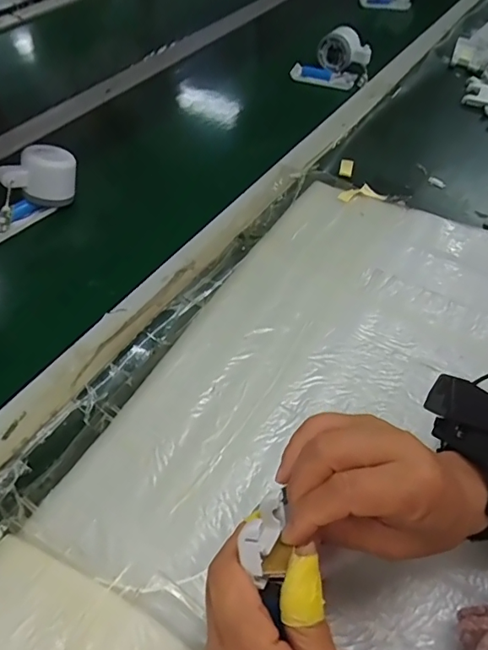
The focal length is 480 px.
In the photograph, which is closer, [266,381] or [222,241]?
[266,381]

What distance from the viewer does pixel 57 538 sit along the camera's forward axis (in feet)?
1.09

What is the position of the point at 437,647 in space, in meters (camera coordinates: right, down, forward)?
(0.123, 0.204, 0.301)

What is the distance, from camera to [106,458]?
1.232 feet

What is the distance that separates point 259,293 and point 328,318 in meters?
0.07

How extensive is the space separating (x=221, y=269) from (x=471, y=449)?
29.4 centimetres

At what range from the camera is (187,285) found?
48.9cm

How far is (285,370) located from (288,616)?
0.23 metres

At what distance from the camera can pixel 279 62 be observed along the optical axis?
1.35m

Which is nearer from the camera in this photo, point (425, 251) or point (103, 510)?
point (103, 510)

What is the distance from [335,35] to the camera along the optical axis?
0.75m

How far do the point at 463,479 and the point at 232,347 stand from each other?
0.23 metres

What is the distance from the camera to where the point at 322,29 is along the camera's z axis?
1114mm

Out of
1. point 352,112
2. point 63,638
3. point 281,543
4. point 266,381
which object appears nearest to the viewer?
point 281,543

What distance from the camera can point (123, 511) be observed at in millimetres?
350

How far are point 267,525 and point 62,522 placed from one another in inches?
6.69

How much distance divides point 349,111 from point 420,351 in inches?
16.83

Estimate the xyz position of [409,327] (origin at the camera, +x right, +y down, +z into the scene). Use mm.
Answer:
(159, 3, 458)

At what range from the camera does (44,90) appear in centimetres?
170.1

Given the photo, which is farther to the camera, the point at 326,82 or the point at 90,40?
the point at 90,40

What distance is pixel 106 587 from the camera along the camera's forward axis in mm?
318

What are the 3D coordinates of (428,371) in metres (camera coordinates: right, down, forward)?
(0.166, 0.042, 0.428)

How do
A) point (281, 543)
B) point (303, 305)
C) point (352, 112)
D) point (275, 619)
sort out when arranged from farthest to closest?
point (352, 112)
point (303, 305)
point (281, 543)
point (275, 619)
